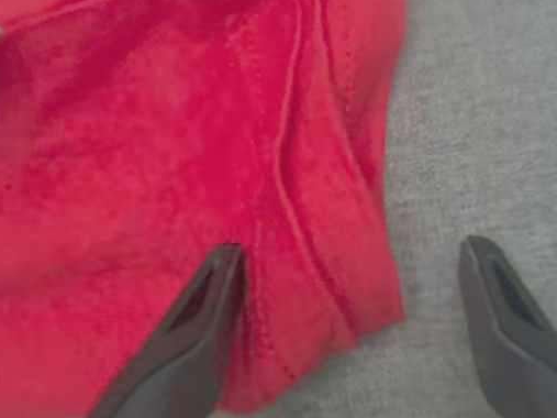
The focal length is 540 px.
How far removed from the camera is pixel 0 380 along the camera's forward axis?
123 millimetres

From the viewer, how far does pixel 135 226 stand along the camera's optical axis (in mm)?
117

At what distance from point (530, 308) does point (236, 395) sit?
0.186ft

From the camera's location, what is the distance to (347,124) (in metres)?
0.11

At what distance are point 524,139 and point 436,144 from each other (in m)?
0.02

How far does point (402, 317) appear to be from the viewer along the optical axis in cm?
9.9

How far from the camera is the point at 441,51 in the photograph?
0.346 feet

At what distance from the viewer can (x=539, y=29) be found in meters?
0.10

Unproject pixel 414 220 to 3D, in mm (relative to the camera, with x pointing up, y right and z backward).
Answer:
(-2, 25, -99)

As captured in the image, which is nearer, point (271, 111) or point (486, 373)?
point (486, 373)

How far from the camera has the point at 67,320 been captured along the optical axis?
0.12 m

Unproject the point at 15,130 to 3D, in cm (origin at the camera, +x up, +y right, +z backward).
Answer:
(1.8, -5.9, -13.0)

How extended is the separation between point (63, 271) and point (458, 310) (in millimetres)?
83

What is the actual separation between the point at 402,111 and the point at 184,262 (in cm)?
5.4

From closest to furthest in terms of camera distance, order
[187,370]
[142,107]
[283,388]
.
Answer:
[187,370], [283,388], [142,107]

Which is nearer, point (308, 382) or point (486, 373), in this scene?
point (486, 373)

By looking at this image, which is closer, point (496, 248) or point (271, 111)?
point (496, 248)

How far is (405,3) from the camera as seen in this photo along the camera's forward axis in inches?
4.34

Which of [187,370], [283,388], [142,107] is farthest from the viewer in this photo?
[142,107]

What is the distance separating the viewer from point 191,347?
0.08 m

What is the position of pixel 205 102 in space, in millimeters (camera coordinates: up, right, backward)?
(23, -15, -119)

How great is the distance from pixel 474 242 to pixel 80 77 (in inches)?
3.61

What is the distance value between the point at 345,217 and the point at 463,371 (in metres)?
0.04
